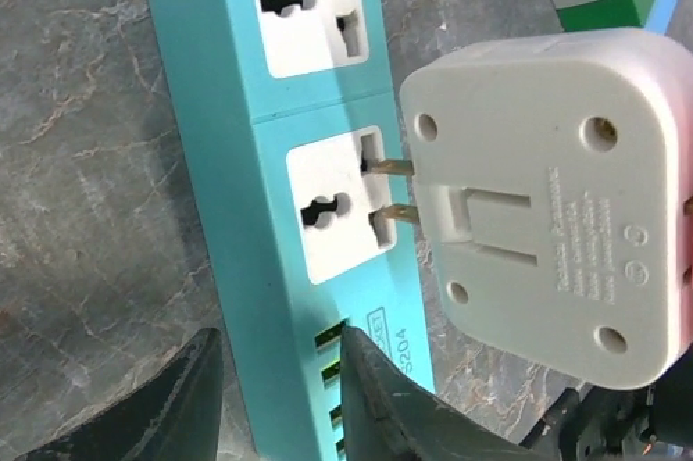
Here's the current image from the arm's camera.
Question: Would nudging the camera rightward bring the white adapter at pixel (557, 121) closer to the middle of the view?
Answer: Yes.

Question: If you stood beside the camera facing the same way as the lens, which side is the white adapter on, left or right?
Answer: Right.

